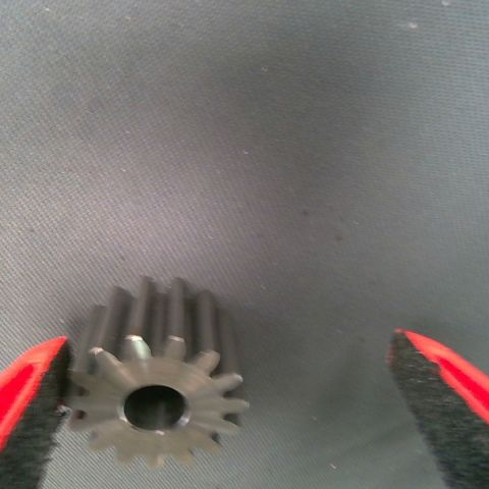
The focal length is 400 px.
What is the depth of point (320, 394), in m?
0.12
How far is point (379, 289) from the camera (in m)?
0.11
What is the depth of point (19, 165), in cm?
8.6
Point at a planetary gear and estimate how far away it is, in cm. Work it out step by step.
Location: (158, 400)
Endpoints: (154, 464), (164, 294)
Apparent size = √((164 - 154)² + (464 - 294)²) = 170 px
Real size ≈ 3.9 cm
Distance from the camera = focal length · real size / apparent size = 400 · 3.9 / 170 = 9.2 cm
